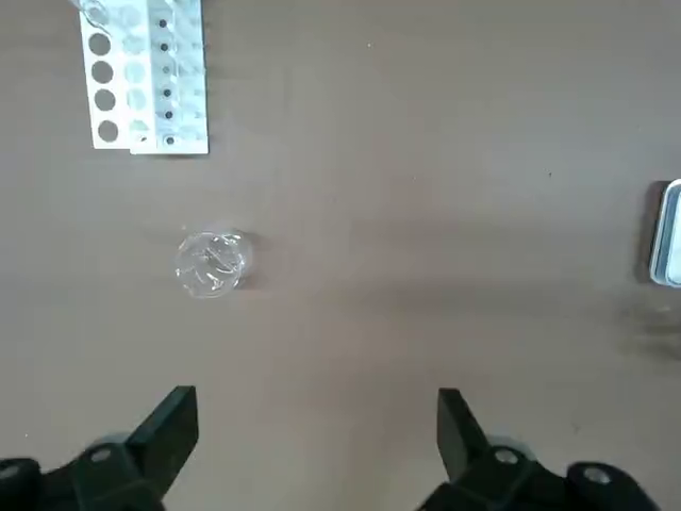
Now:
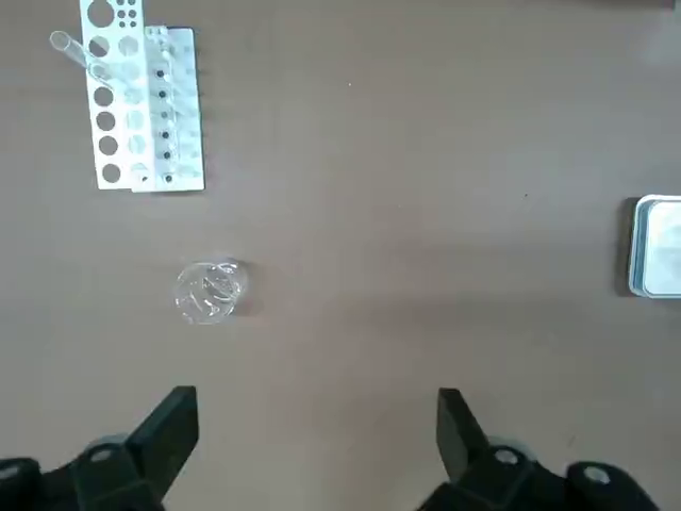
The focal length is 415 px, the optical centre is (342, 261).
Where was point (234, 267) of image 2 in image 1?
[238, 238]
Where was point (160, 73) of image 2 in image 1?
[162, 23]
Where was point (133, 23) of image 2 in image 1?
out of view
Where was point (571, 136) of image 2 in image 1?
[603, 113]
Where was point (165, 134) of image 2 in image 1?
[167, 92]
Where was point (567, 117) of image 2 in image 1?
[601, 91]
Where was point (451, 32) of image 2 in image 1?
out of view
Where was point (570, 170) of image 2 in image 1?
[599, 149]
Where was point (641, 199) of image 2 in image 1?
[671, 183]
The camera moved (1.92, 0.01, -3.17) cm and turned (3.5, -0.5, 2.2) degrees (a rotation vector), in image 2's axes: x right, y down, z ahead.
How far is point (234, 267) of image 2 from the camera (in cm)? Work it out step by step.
In image 1: (238, 238)
Lens distortion: small
Without the rotation = (238, 238) rotated by (-3.5, 0.5, -2.2) degrees = (242, 267)
Parallax in x = 242 − 234 = 8 px, too small to triangulate
Estimated depth ≈ 60.2 cm
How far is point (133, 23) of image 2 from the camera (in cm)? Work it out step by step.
In image 1: out of view, so can't triangulate
Estimated depth ≈ 47.7 cm
